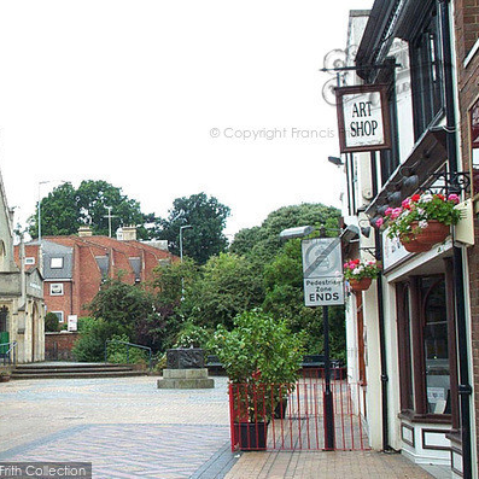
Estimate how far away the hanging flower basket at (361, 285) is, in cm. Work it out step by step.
Edge pixels: (348, 284), (372, 281)
Actual size ≈ 36.8 cm
Apparent size = sqrt((372 - 348)^2 + (284 - 281)^2) = 24 px
Focal length ≈ 850 px
Distance from the camera = focal length * actual size / apparent size = 850 * 36.8 / 24 = 1303.3 cm
